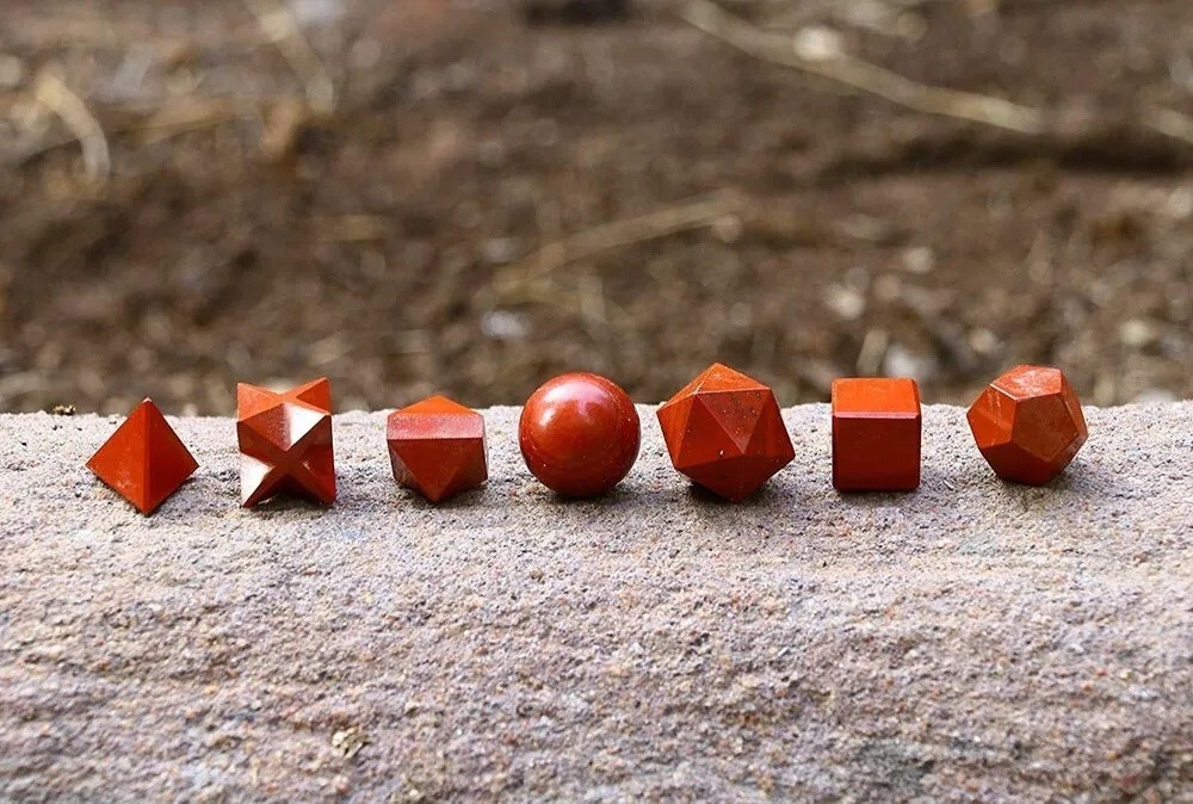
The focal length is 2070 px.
> From this photo, how wide is the red jasper cube?
Approx. 0.6 in
> Depth reading at the red jasper cube?
Approx. 14.1 in
> Where along the depth axis is the faceted red gemstone at (725, 432), counting from the camera?
Approx. 13.8 in
> Ignore everything else; how wide is the polished red sphere?
Approx. 0.8 in
> Ignore everything else; how wide is the pyramid-shaped stone?
Approx. 0.7 in
